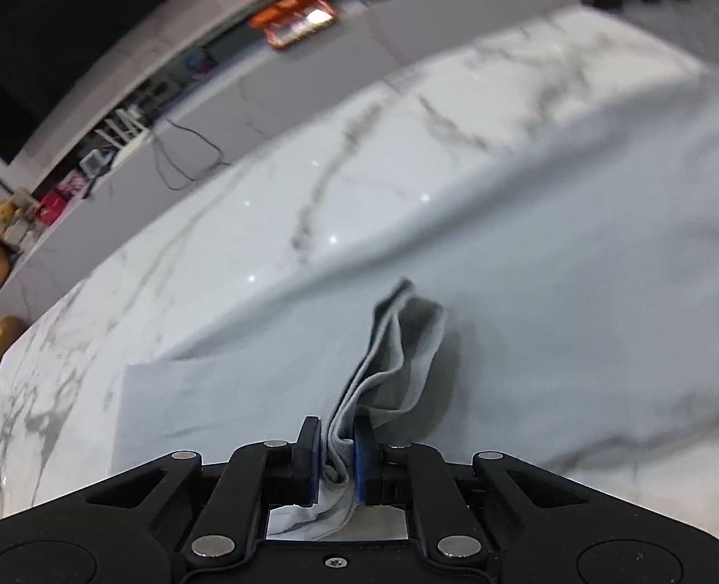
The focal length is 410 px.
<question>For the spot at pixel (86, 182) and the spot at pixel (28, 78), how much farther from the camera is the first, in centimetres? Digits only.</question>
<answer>49.0</answer>
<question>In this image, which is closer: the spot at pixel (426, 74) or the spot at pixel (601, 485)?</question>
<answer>spot at pixel (601, 485)</answer>
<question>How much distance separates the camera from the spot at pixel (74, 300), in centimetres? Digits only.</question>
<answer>50.4</answer>
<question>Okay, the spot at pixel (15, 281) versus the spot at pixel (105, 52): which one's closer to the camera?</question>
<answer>spot at pixel (105, 52)</answer>
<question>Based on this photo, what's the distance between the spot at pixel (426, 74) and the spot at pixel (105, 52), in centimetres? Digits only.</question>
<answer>142.7</answer>
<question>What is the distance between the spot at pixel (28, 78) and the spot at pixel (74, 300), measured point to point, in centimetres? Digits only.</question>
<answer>139.0</answer>
